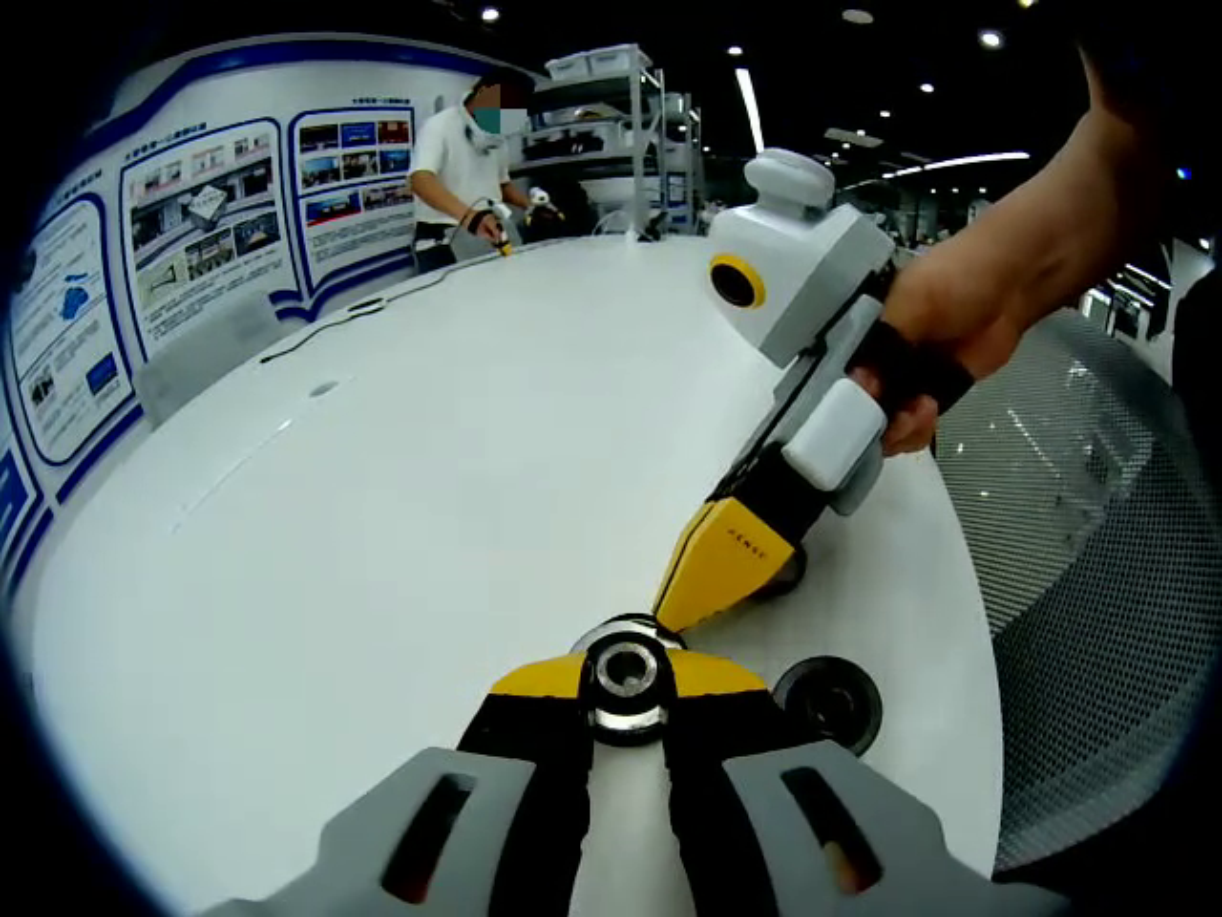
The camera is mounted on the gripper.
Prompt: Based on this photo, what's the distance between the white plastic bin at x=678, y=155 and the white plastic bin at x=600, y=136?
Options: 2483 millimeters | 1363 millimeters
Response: 1363 millimeters

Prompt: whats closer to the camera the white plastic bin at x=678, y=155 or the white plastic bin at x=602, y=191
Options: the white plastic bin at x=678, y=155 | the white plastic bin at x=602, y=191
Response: the white plastic bin at x=602, y=191

